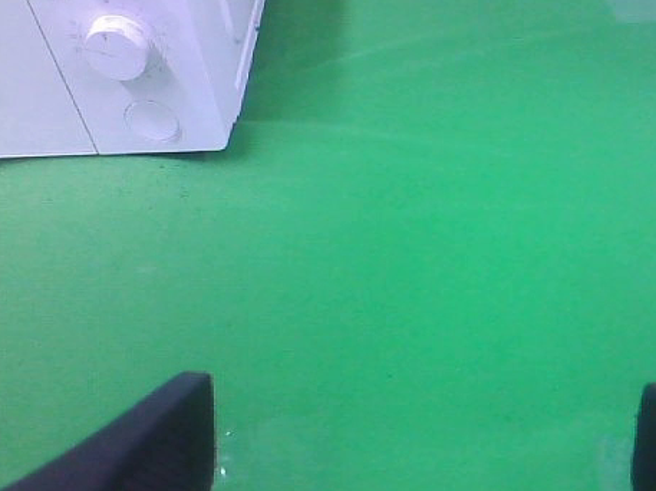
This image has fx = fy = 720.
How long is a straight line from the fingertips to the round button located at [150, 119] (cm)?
I'd put it at 43.3 cm.
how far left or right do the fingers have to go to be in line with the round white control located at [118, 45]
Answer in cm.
It comes to 18.0 cm to the left.
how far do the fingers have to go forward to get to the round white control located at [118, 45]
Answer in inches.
The round white control located at [118, 45]: 13.7 in.
